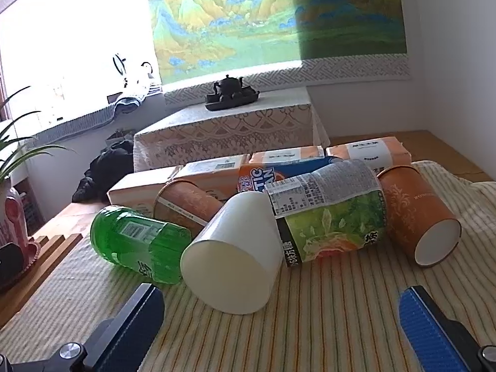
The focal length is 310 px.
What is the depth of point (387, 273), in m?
0.260
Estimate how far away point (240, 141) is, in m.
1.105
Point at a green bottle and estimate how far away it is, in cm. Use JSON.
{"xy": [138, 243], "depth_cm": 26.5}
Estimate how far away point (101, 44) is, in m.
1.945
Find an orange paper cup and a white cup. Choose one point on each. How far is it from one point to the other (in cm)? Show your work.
Orange paper cup: pixel (422, 225), depth ≈ 23.6 cm
White cup: pixel (230, 265), depth ≈ 21.9 cm
Gap in the image plane ≈ 15.6 cm
Depth gap = 23.6 - 21.9 = 1.7 cm
Total distance = √(gap in the image plane² + depth gap²) = √(15.6² + 1.7²) = 15.7 cm
